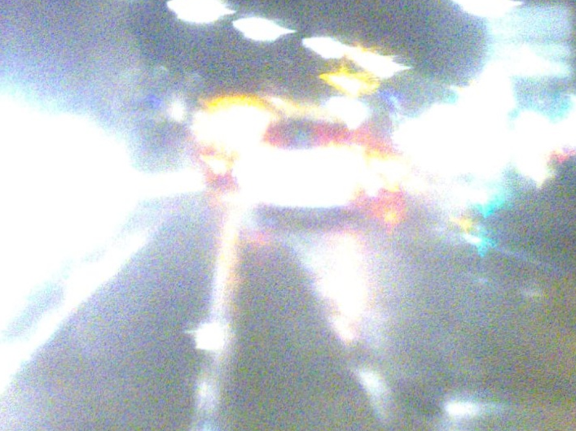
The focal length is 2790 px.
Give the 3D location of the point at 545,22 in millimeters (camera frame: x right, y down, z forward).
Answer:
(5625, -4207, 61056)

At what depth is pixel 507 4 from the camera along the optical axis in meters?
61.2

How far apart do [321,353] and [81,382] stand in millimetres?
2961

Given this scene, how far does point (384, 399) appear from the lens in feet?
55.8

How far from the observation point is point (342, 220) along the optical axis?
164 ft

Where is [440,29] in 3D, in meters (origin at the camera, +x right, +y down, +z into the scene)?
(3.34, -4.07, 61.29)

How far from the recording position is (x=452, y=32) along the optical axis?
70.4m

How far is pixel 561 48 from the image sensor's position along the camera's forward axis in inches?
2398

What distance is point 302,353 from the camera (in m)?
20.3

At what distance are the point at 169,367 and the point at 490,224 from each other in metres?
51.1

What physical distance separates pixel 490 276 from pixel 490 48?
4.96 metres

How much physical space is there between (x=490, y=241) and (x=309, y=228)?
38.6ft

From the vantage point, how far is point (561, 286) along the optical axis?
200 ft

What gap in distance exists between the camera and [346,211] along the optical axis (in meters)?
50.0

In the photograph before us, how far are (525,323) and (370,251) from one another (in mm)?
12137

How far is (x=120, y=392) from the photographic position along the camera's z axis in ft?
58.0

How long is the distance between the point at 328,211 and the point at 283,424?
3474cm

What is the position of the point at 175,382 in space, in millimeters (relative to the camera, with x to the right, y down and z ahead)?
(-722, 1067, 17951)
